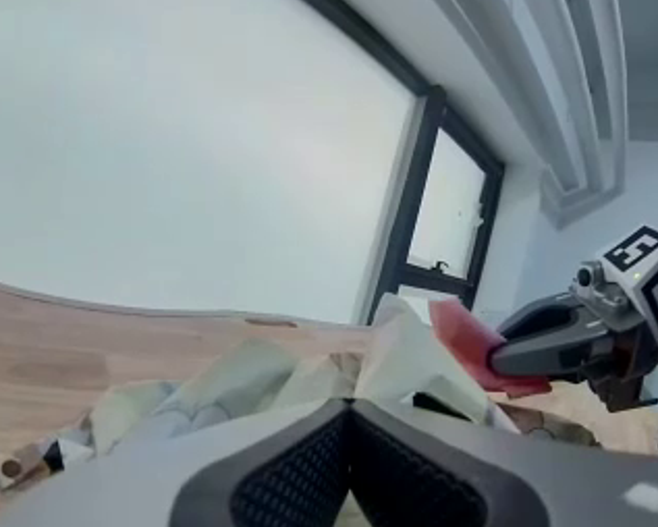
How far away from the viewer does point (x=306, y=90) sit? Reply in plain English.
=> 984 mm from the camera.
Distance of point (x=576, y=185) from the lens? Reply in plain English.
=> That's 2112 mm.
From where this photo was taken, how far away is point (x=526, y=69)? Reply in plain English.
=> The depth is 1171 mm.
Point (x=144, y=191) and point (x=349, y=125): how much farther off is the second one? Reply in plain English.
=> Close to 361 mm.
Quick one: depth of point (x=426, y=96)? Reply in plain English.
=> The camera is 1275 mm from point (x=426, y=96).
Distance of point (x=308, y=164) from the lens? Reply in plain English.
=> 1064 mm, roughly.
